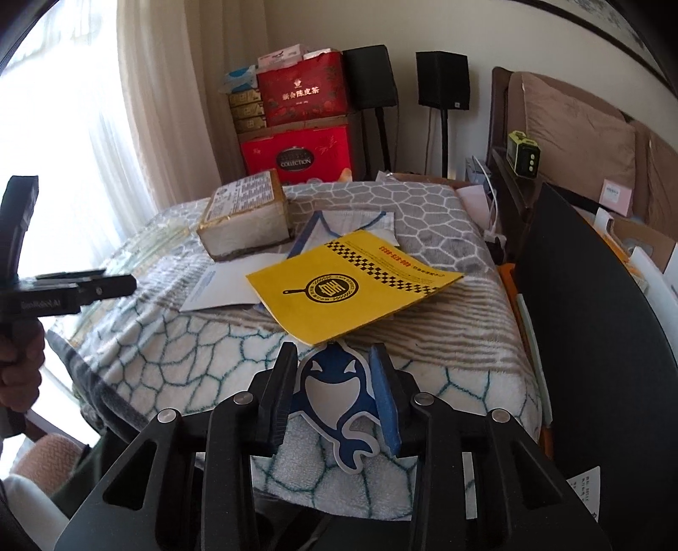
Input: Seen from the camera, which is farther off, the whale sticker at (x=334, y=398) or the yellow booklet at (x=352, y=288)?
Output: yellow booklet
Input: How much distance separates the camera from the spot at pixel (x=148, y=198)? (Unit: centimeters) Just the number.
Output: 51.7
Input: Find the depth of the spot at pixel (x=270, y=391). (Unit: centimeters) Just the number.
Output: 8.5
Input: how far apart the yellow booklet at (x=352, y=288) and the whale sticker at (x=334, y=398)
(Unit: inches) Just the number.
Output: 3.6
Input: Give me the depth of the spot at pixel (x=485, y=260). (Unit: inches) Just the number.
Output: 8.3
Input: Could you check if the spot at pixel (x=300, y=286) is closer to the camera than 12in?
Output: yes
